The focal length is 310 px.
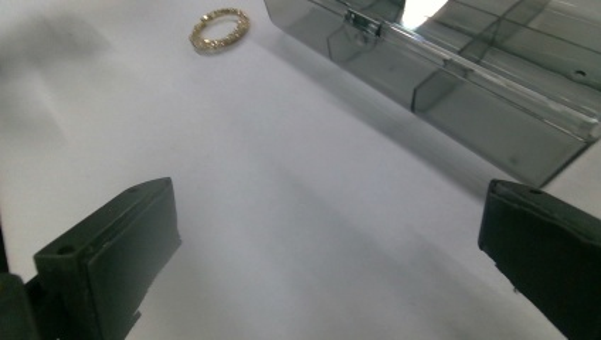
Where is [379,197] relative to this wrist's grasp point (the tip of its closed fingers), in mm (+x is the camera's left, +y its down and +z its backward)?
(-27, 6, -29)

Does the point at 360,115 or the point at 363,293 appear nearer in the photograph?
the point at 363,293

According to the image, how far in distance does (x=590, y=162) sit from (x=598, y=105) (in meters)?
0.03

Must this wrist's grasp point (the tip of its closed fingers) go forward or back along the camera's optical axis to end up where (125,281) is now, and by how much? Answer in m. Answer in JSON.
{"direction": "back", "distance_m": 0.047}

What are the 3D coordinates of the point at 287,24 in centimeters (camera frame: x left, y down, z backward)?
(0.8, -9.3, -19.8)

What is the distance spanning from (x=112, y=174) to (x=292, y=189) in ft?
0.37

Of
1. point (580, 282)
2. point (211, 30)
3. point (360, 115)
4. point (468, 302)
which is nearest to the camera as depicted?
point (580, 282)

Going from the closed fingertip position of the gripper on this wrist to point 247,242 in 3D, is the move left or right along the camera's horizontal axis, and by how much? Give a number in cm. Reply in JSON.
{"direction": "left", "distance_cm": 3.3}

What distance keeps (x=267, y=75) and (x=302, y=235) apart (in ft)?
0.36

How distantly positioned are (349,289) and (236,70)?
0.15 m

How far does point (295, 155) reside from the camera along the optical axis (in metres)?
0.16

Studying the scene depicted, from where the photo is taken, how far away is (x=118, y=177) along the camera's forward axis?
0.594 ft

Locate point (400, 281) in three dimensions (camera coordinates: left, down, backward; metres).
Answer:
(-0.040, 0.044, -0.122)

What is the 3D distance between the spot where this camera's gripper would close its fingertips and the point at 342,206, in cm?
3.4

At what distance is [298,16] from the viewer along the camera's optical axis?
0.18 m

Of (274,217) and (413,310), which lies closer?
(413,310)

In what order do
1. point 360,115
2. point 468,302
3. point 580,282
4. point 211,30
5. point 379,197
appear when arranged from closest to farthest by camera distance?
point 580,282
point 468,302
point 379,197
point 360,115
point 211,30

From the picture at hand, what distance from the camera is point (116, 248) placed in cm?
6.2

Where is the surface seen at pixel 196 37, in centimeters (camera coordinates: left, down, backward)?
(7.8, -10.0, -23.2)

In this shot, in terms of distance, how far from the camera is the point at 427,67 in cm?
12.9

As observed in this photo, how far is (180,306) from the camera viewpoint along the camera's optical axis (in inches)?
5.33

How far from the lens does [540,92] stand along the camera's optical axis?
14.7cm

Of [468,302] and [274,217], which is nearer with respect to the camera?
[468,302]

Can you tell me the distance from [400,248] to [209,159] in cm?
11.0

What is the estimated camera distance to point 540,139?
0.456 feet

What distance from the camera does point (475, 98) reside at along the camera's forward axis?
156 mm

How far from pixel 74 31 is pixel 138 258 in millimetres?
311
